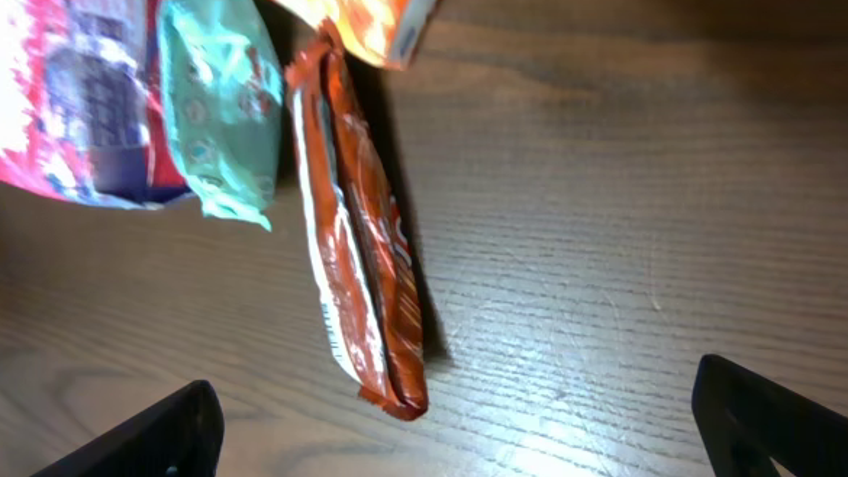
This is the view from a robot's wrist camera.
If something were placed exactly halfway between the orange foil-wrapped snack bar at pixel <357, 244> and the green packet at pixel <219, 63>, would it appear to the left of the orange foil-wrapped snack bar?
Yes.

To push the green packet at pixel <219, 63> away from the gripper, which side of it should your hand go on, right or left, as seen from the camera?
Right.

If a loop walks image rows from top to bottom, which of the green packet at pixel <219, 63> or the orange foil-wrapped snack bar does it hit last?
The orange foil-wrapped snack bar.

